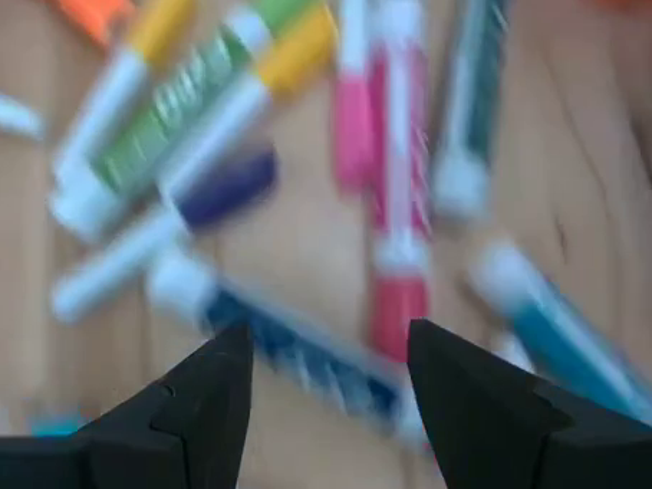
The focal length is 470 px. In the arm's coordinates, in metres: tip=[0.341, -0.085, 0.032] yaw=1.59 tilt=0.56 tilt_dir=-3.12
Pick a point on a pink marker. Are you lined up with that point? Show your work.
Pink marker: pixel (401, 187)
Going straight down, the gripper lands at: (321, 337)
Error right in the picture ≈ 0.025 m
Error up in the picture ≈ 0.046 m
Picture right, in the arm's axes = (cos(yaw), sin(yaw)) = (cos(1.59), sin(1.59)) = (-0.019, 1.000)
Picture up, in the arm's axes = (-sin(yaw), cos(yaw)) = (-1.000, -0.019)
Move = error right × picture right + error up × picture up = 0.025 × (-0.019, 1.000) + 0.046 × (-1.000, -0.019) = (-0.046, 0.024) m
Goal = tip + move = (0.341, -0.085) + (-0.046, 0.024) = (0.295, -0.061) m
Length of the move = √((-0.046)² + 0.024²) = 0.052 m
Lined up (within 0.02 m)? 0.052 ≥ 0.02, so no
